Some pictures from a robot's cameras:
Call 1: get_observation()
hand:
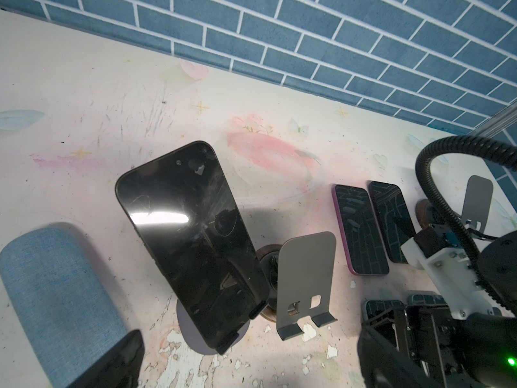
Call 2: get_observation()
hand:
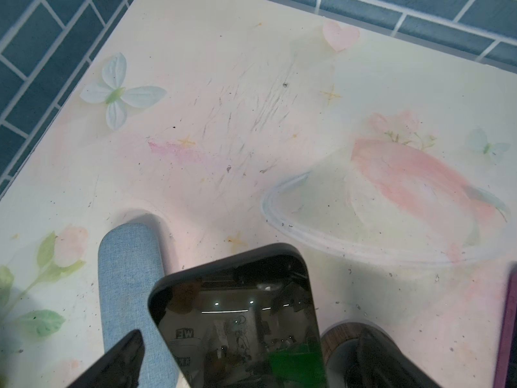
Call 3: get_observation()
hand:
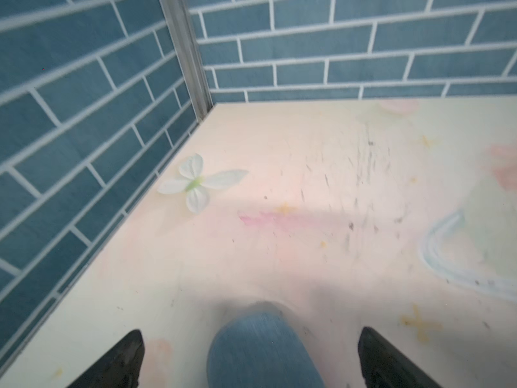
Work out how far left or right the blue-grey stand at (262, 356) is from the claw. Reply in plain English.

For the fingers to line up with the blue-grey stand at (262, 356), the hand should shift 9 mm right.

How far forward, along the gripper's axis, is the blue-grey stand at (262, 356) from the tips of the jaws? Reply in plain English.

The along-axis distance from the fingertips to the blue-grey stand at (262, 356) works out to 15 mm.

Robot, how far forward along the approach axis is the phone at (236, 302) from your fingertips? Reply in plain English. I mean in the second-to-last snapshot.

The phone at (236, 302) lies ahead of the gripper tips, along the gripper axis, by 7 mm.

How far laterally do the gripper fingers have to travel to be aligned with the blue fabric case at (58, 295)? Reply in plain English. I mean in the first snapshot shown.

Measured sideways from the fingers, the position of the blue fabric case at (58, 295) is 170 mm left.

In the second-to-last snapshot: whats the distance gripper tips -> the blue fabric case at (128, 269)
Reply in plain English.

The Euclidean distance from the gripper fingertips to the blue fabric case at (128, 269) is 169 mm.

